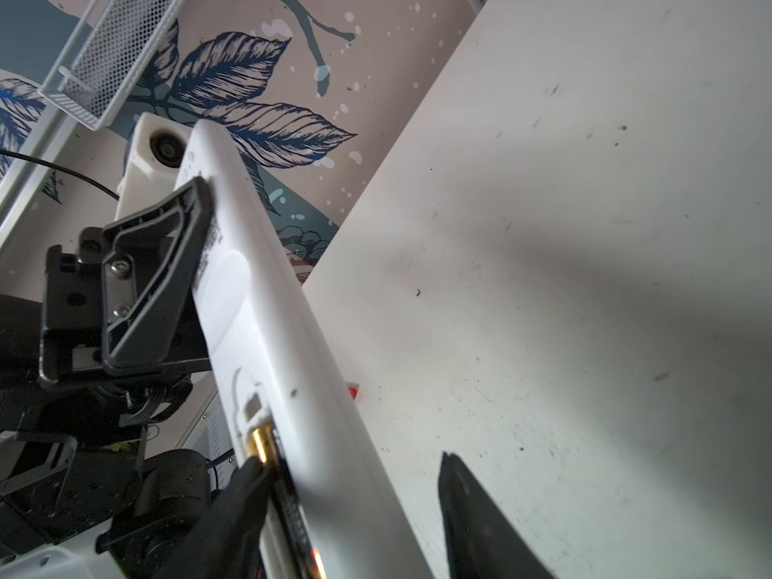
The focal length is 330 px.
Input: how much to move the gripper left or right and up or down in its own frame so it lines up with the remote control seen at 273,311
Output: 2.3 centimeters left, then 3.7 centimeters up
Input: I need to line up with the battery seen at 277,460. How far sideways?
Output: 2.1 centimeters left
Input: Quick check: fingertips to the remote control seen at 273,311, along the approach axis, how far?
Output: 2.1 centimeters
